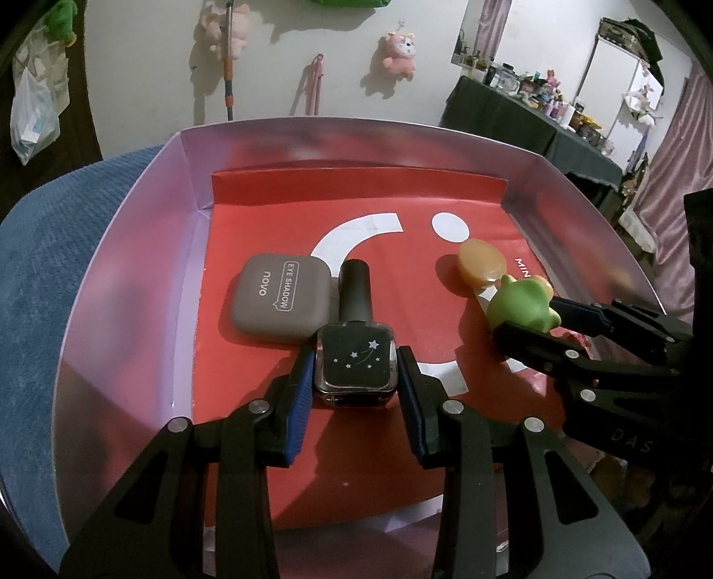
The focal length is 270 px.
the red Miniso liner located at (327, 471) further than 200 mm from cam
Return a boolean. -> false
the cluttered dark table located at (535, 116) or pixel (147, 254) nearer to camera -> pixel (147, 254)
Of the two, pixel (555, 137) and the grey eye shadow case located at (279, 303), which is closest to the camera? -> the grey eye shadow case located at (279, 303)
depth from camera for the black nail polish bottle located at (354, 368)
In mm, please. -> roughly 107 mm
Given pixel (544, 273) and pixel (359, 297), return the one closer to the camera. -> pixel (359, 297)
